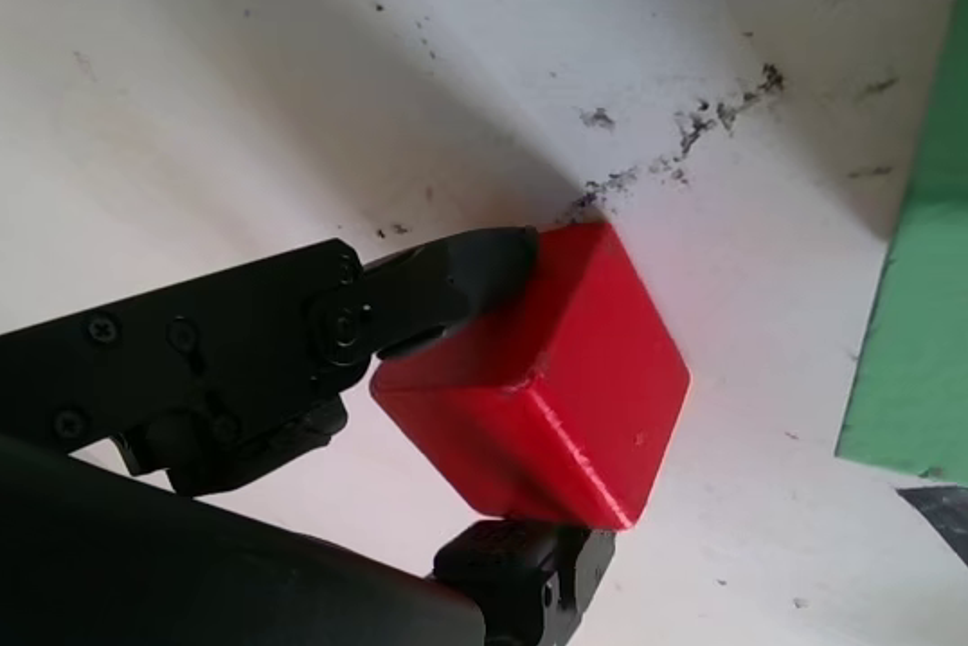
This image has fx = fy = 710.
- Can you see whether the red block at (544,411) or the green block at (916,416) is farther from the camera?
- The red block.
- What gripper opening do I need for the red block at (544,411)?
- About 2.3 inches.
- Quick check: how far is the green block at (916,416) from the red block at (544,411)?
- About 2.2 inches.
